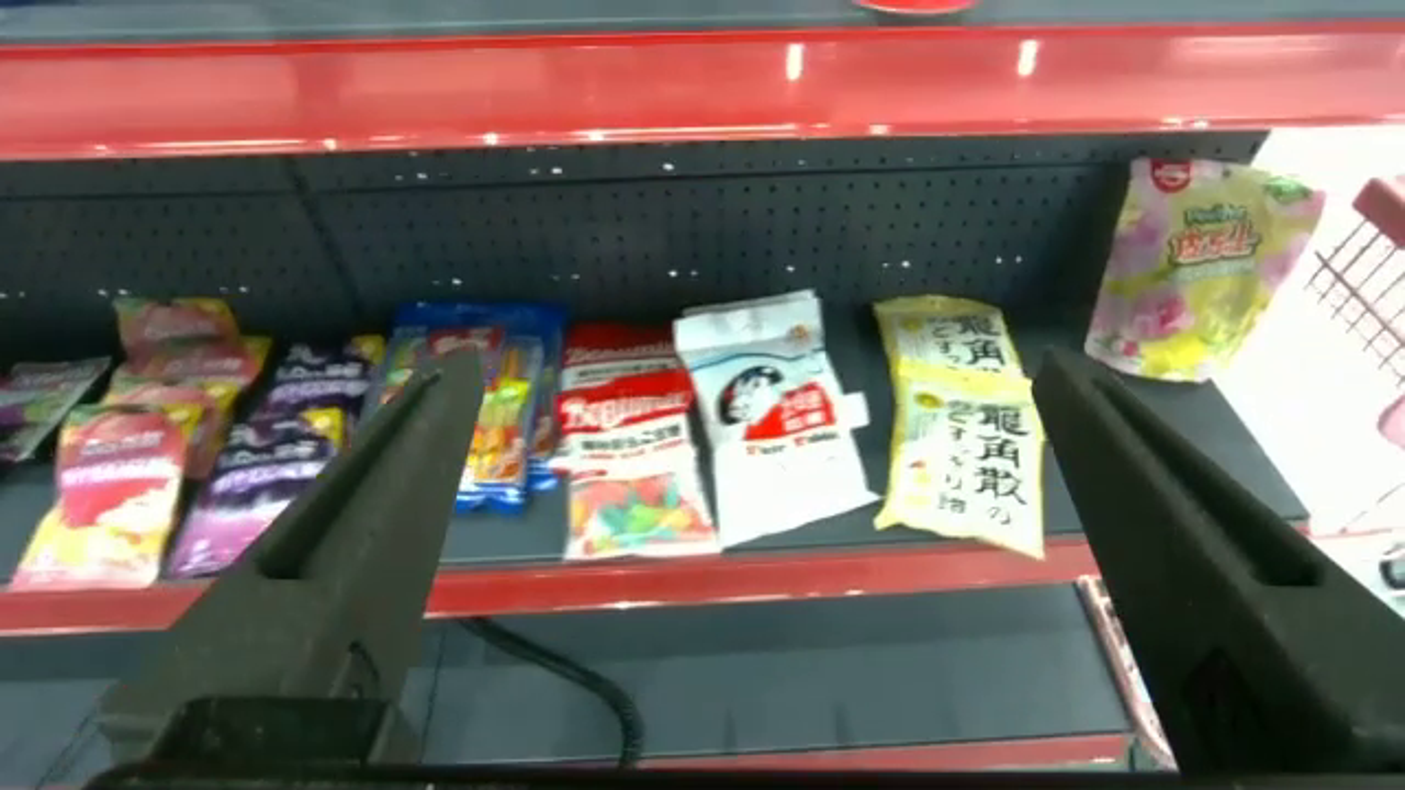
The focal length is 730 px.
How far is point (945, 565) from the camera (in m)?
0.610
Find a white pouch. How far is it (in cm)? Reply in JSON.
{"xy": [758, 407], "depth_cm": 64.2}
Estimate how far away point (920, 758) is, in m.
0.849
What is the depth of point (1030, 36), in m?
0.282
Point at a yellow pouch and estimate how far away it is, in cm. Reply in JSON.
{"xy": [967, 418], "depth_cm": 66.0}
